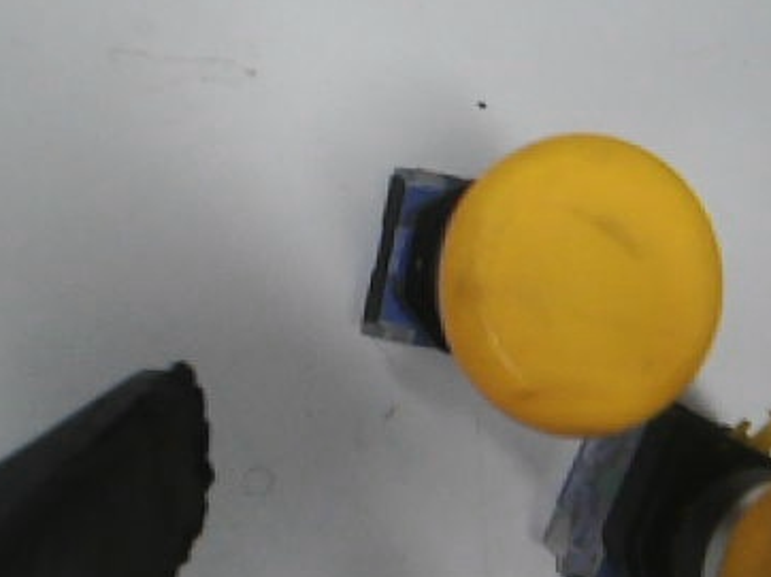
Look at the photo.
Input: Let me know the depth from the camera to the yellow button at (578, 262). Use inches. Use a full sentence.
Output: From the viewpoint of this photo, the yellow button at (578, 262) is 5.3 inches away.
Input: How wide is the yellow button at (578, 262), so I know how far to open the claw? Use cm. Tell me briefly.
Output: The yellow button at (578, 262) has a width of 3.8 centimetres.
